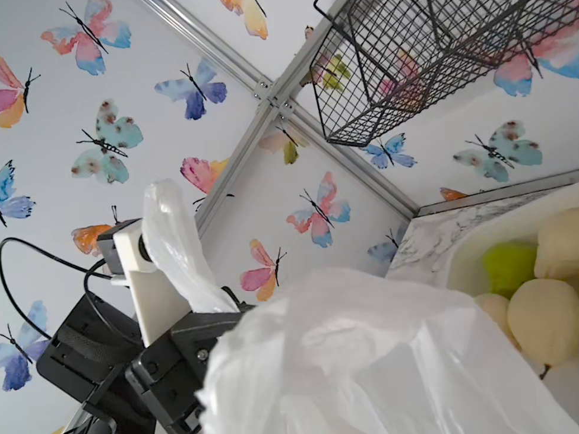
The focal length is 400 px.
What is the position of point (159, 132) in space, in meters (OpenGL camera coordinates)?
(-0.252, 0.151, -0.774)

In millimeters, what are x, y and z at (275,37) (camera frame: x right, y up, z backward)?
(-25, 285, -708)

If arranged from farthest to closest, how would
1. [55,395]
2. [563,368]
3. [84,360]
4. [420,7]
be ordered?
1. [55,395]
2. [420,7]
3. [563,368]
4. [84,360]

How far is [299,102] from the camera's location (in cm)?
82.6

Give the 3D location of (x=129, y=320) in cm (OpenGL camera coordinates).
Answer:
(-12.6, -7.7, -30.4)

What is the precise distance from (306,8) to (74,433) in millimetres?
590

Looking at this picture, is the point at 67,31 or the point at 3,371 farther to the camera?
the point at 67,31

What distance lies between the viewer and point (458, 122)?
66.3cm

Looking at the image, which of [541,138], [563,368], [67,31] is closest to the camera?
[563,368]

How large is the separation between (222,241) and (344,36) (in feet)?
1.339

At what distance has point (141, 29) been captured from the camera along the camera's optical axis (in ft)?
2.563

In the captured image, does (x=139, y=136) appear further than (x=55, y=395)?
Yes

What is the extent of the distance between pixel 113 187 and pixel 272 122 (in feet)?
1.120

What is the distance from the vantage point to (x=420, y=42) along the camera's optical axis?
21.44 inches

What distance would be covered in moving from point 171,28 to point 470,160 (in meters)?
0.608

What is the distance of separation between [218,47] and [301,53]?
0.696 feet

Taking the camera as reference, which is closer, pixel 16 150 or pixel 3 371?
pixel 3 371

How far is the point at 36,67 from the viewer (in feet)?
2.342

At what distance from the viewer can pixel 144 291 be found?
255 mm

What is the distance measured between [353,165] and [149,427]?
26.88 inches

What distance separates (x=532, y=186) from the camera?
2.173ft

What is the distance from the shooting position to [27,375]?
0.641 m

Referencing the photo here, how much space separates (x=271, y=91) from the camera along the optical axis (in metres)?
0.796
